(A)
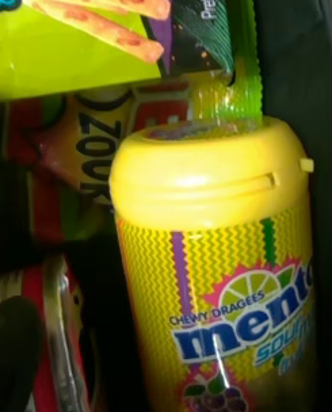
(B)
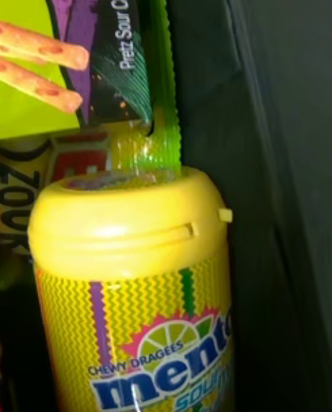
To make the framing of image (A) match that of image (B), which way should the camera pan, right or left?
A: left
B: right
B
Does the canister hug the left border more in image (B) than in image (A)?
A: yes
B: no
A
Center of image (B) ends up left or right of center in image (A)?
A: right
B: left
A
